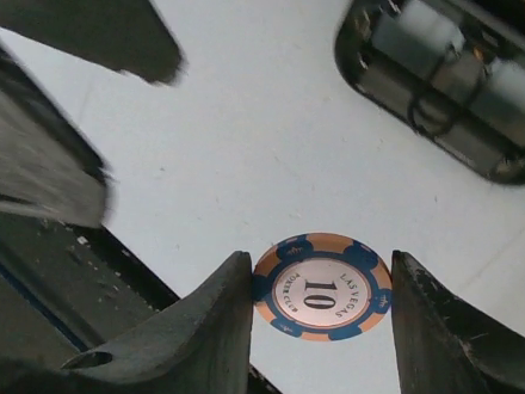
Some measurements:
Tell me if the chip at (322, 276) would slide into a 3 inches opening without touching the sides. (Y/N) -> Y
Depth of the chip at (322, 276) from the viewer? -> roughly 5.5 inches
